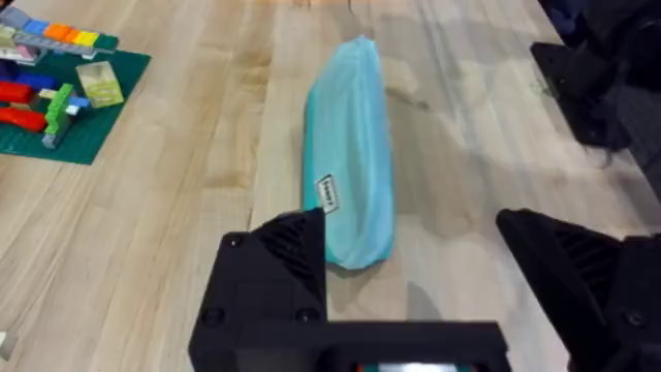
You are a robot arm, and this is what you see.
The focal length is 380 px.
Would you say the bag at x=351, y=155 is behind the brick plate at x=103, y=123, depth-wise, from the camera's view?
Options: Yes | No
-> No
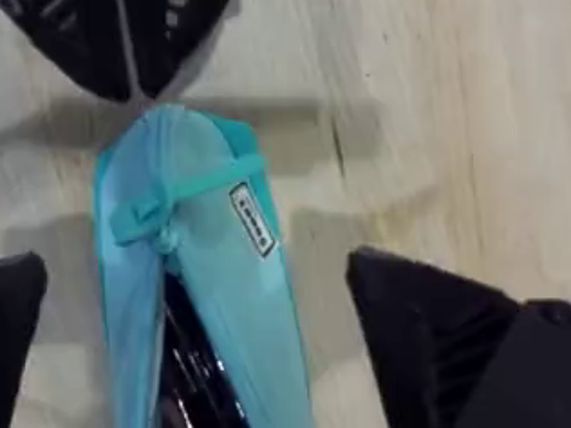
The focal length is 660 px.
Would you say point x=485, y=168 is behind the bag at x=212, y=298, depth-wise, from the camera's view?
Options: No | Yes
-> Yes
